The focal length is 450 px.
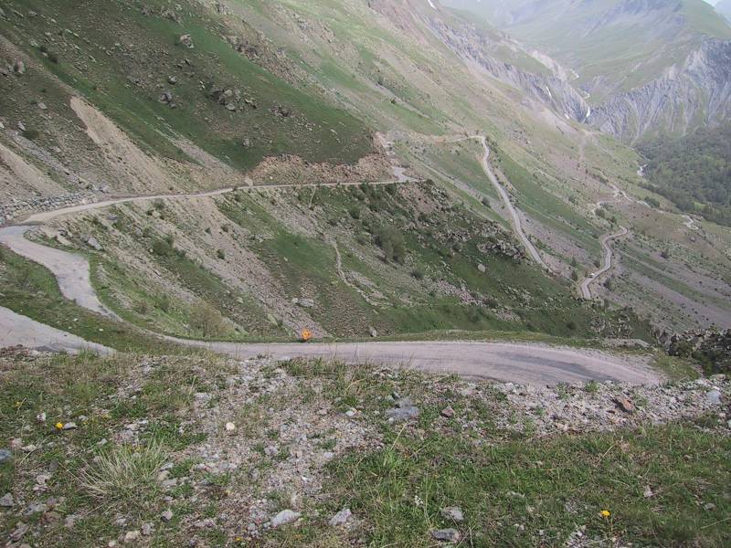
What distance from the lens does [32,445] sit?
954cm

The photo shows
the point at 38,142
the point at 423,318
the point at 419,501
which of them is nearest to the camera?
the point at 419,501

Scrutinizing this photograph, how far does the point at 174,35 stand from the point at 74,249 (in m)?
50.5

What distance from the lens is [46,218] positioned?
3022cm

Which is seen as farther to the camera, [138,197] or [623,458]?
[138,197]

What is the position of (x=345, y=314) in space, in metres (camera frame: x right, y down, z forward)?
(-1.85, 3.83, 42.50)

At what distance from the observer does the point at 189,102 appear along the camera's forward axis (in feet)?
191

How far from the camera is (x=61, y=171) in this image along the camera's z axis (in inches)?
1441

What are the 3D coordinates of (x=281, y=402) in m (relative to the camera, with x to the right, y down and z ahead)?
(-2.30, 3.54, 12.45)

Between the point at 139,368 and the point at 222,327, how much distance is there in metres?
15.3

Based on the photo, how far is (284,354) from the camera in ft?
69.6

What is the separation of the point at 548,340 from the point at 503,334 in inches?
99.3

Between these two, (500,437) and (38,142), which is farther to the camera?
(38,142)

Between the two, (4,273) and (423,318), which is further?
(423,318)

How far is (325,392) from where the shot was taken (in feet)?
43.0

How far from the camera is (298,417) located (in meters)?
11.7

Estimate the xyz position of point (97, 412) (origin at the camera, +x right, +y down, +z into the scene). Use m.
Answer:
(-6.48, 3.34, 10.91)

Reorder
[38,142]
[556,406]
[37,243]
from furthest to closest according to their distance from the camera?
[38,142] > [37,243] > [556,406]

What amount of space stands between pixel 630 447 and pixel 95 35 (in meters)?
69.6

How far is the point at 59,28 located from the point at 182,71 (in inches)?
542

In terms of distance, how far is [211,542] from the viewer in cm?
779

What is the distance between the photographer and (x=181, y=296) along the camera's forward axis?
31.2 meters

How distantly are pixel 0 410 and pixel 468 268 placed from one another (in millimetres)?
60681
